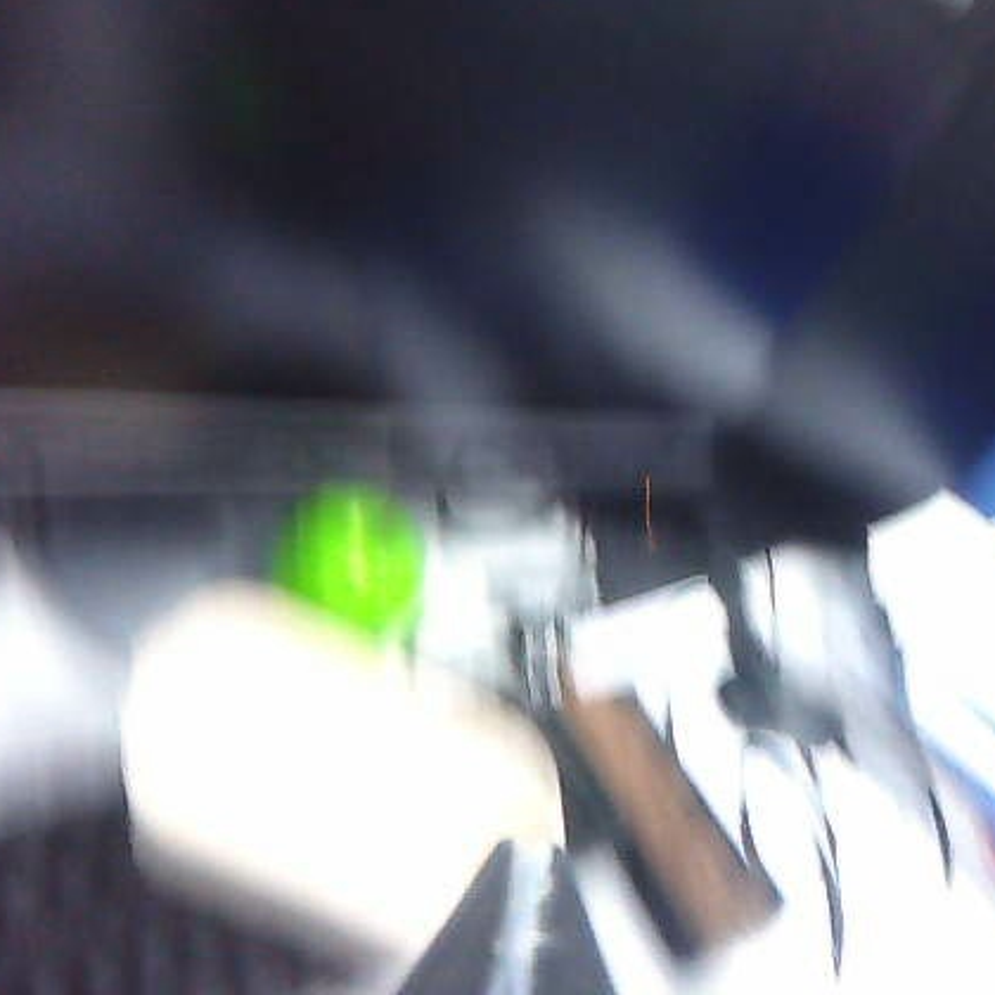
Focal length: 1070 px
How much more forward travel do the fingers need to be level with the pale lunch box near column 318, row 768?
24.1cm or so.
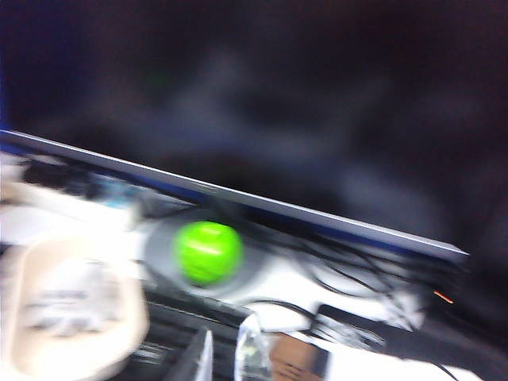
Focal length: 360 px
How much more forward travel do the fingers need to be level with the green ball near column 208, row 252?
27.6cm or so.
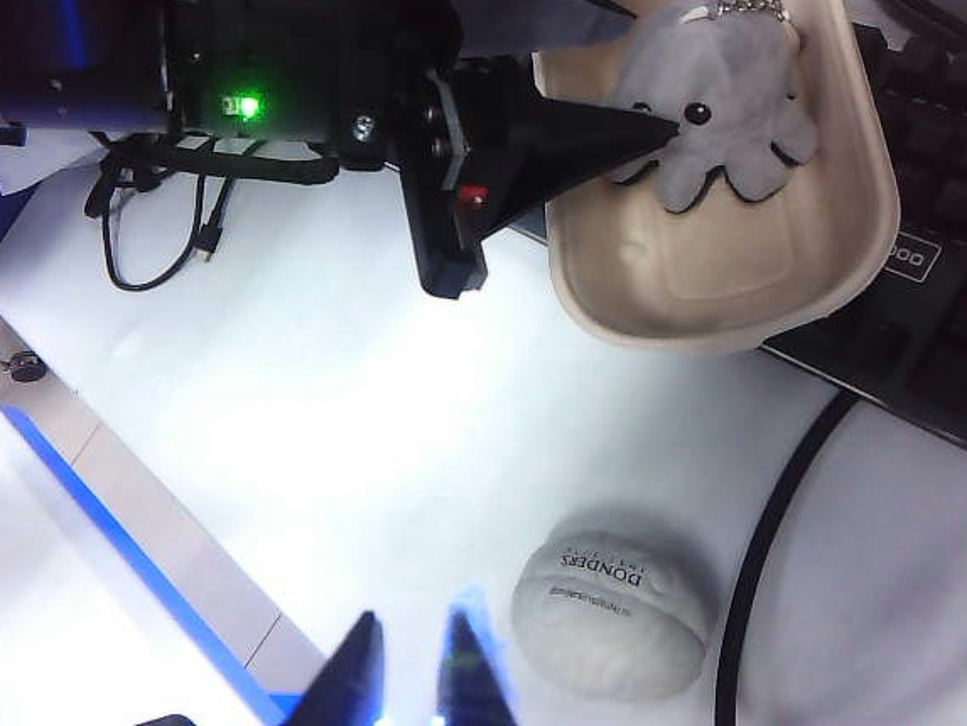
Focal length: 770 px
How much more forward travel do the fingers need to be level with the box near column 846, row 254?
17.6cm or so.
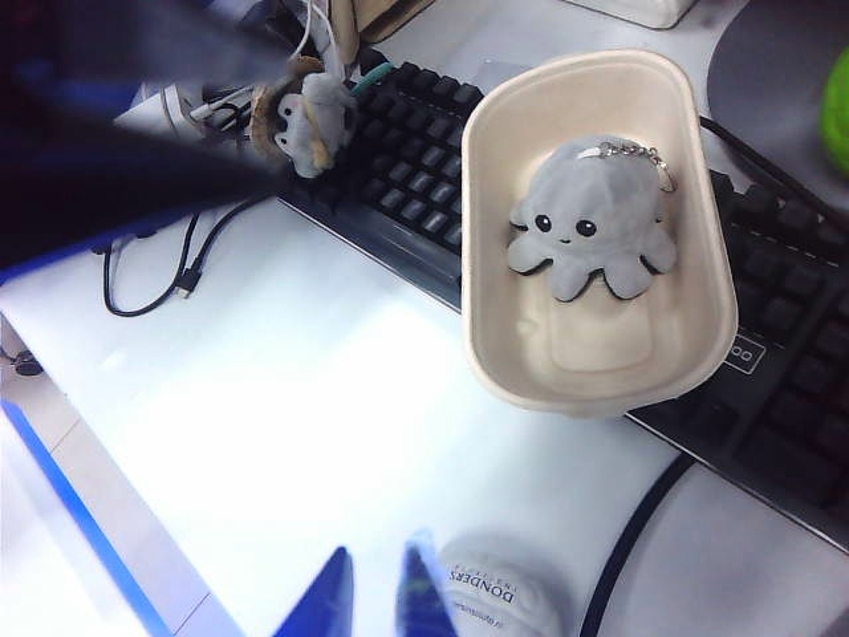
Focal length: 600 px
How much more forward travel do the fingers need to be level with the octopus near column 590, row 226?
19.7cm or so.
